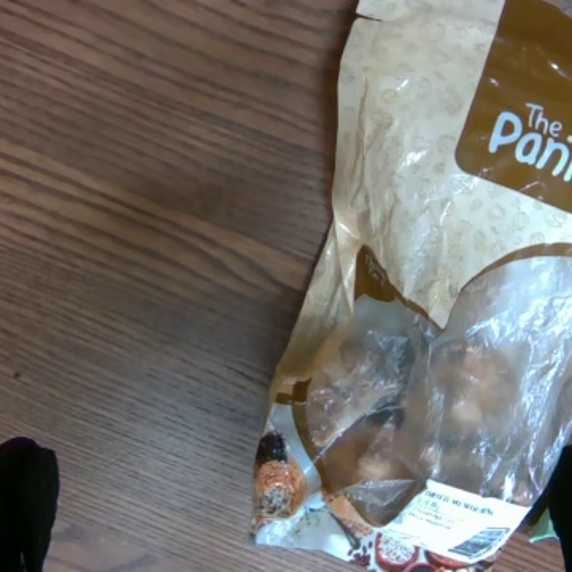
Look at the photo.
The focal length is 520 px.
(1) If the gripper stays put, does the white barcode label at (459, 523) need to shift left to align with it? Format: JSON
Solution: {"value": true}
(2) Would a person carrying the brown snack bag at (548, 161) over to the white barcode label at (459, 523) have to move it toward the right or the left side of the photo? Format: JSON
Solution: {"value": "left"}
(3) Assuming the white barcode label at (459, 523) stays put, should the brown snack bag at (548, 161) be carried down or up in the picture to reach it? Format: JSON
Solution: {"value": "down"}
